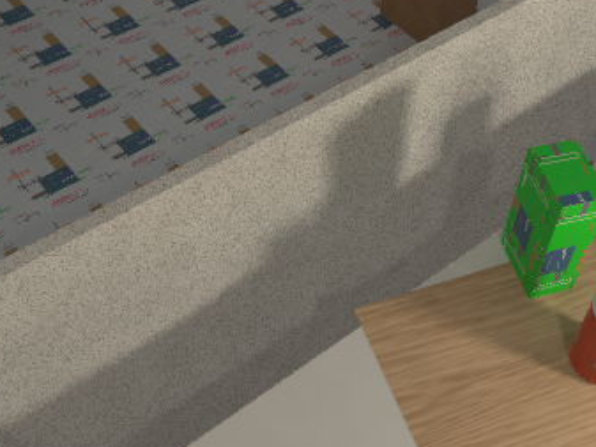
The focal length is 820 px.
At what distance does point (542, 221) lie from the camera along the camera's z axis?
0.900 meters

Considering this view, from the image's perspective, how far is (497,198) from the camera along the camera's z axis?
1460 mm

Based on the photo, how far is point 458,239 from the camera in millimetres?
1463

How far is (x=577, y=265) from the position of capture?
37.14 inches

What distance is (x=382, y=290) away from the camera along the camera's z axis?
1.393m
